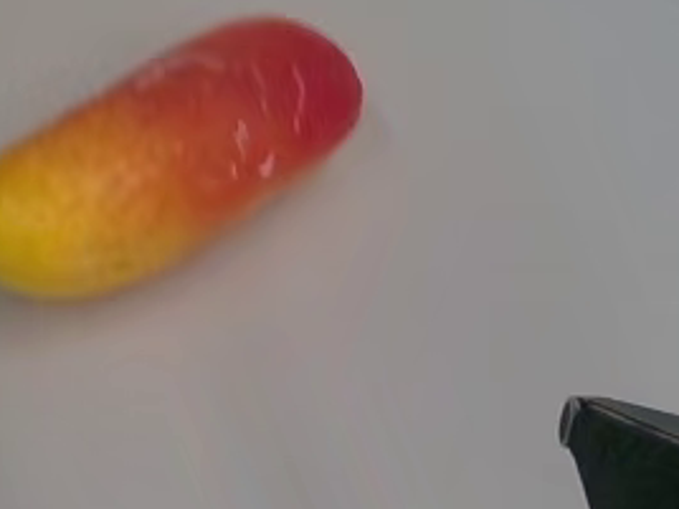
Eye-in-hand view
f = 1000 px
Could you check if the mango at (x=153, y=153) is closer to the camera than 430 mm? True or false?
True.
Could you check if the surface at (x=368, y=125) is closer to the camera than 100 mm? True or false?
False.
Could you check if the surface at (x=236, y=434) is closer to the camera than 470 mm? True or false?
True.
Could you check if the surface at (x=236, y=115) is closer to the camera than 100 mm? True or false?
False.
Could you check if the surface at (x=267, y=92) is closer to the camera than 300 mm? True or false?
True.
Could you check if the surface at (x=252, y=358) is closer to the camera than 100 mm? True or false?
False.
